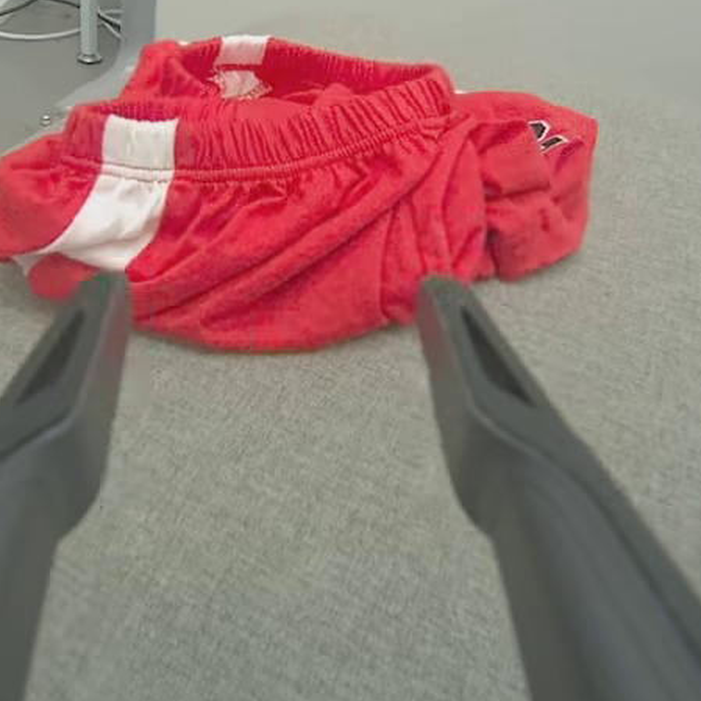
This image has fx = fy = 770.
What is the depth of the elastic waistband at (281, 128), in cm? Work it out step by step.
Physical size ≈ 12.5 cm
Edges: (64, 150), (452, 112)
Apparent size = √((452 − 64)² + (150 − 112)²) = 390 px
Distance from the camera = focal length × physical size / apparent size = 770 × 12.5 / 390 = 24.7 cm
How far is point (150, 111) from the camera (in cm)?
22.9
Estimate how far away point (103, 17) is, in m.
1.191
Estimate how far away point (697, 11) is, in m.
0.677
